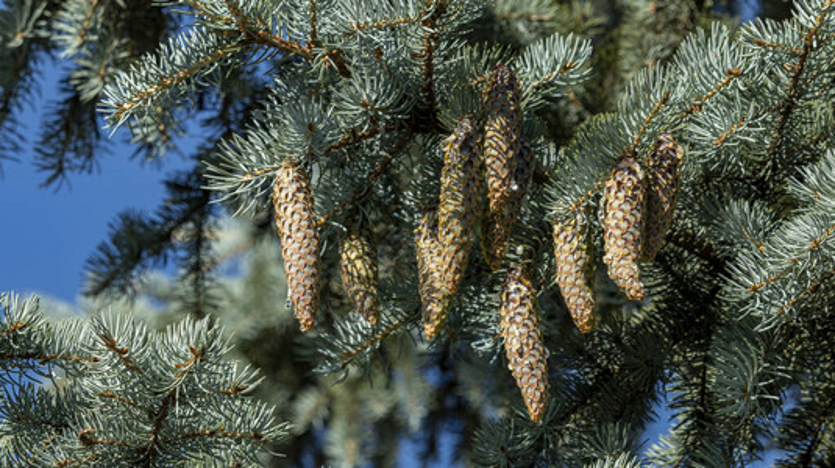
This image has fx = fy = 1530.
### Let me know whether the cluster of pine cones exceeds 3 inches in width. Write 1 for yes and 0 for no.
1

